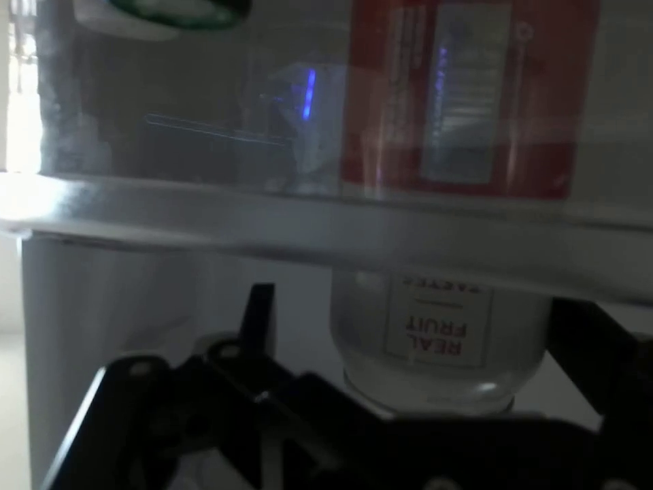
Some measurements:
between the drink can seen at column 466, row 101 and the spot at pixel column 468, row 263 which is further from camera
drink can seen at column 466, row 101
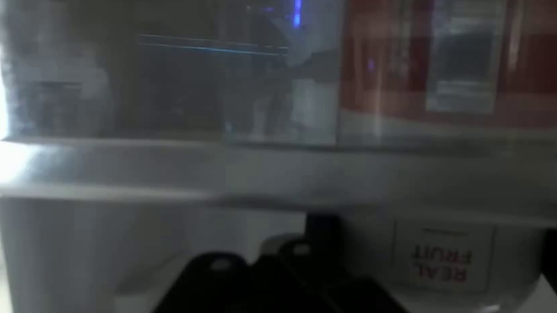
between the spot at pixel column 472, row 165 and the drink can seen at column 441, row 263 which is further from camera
drink can seen at column 441, row 263
